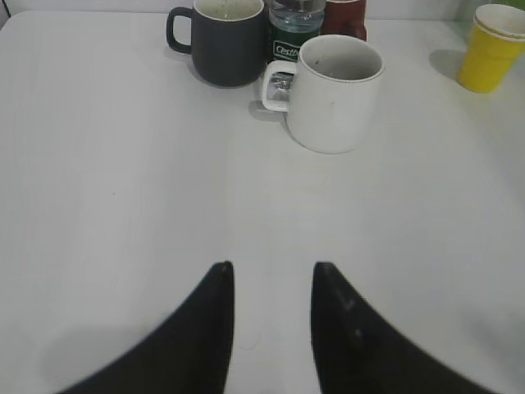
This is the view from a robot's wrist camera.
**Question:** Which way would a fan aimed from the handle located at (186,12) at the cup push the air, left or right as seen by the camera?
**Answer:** right

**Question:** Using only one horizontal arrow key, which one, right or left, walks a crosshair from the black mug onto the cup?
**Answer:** right

